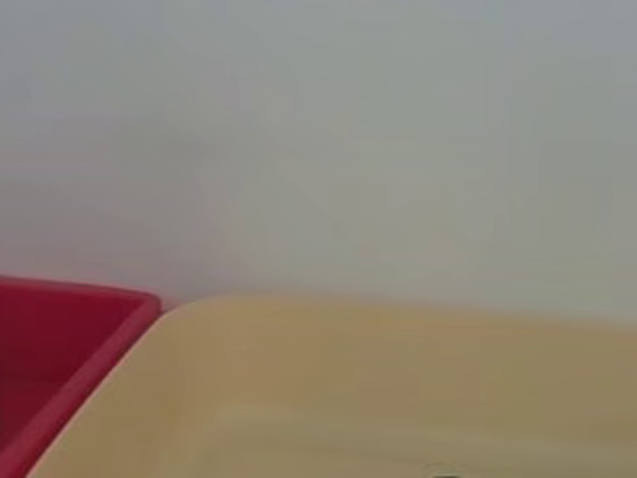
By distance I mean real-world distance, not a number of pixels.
[INFO] direct distance point (139, 369)–point (495, 219): 19.5 centimetres
[INFO] point (415, 7) distance from viewpoint: 38.9 centimetres
[INFO] point (9, 247) depth from viewpoint: 46.9 centimetres
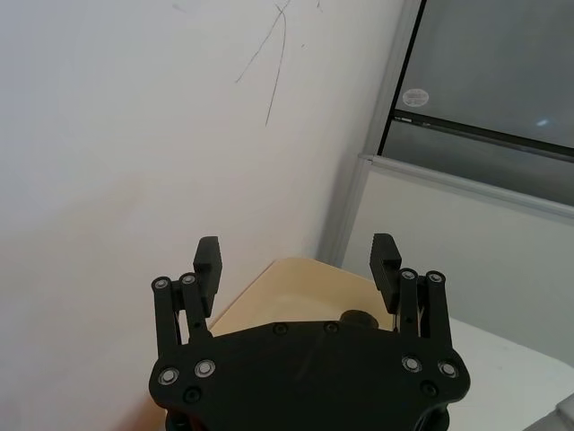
[INFO] direct distance point (504, 399)–point (491, 92): 92.5 centimetres
[INFO] point (439, 31) distance from viewpoint: 113.6 centimetres
[INFO] point (491, 92) depth from viewpoint: 113.9 centimetres
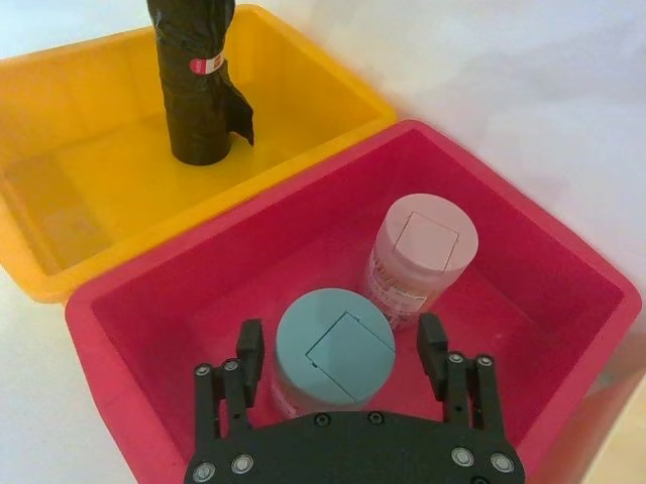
[INFO] direct distance point (550, 291)–point (325, 130): 20.0 centimetres
[INFO] point (157, 241) distance from viewpoint: 18.8 centimetres
[INFO] point (550, 291) depth from viewpoint: 24.3 centimetres
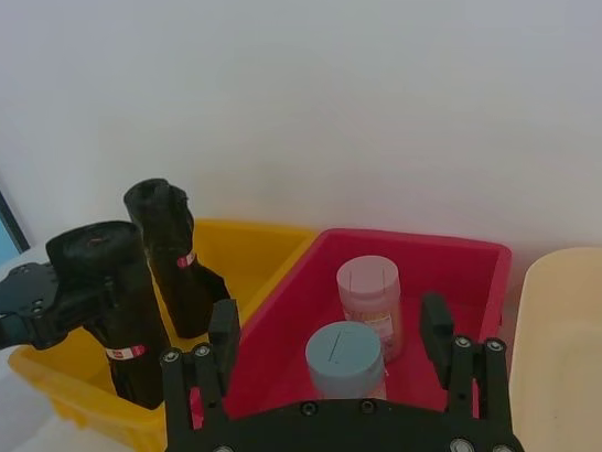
[INFO] direct distance point (75, 444)–point (416, 259): 32.5 centimetres
[INFO] point (405, 390) distance from viewpoint: 33.9 centimetres
[INFO] point (493, 150) depth from viewpoint: 33.7 centimetres
